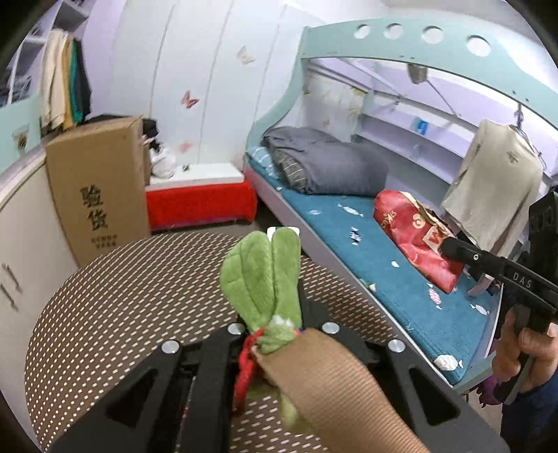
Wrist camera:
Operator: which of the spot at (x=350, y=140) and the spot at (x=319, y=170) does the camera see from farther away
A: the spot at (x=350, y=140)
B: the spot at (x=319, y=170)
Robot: A
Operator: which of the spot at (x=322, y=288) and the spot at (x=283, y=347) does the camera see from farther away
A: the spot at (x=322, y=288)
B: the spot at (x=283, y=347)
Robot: A
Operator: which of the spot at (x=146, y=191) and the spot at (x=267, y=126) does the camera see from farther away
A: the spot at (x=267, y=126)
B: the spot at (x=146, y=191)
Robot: A
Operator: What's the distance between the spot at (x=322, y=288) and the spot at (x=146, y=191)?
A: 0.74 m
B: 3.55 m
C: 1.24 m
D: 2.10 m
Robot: C
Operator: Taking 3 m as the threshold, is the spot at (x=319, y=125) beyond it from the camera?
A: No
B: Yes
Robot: A
